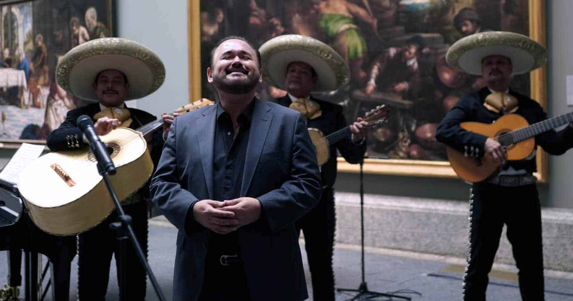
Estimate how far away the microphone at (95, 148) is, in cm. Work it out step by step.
Edges: (82, 115), (110, 174)
Physical span parallel to the image plane: about 25.2 cm
Span in pixels = sqrt((110 - 82)^2 + (174 - 115)^2) = 65 px
Focal length: about 630 px
Depth = focal length * physical span / span in pixels = 630 * 25.2 / 65 = 244.2 cm
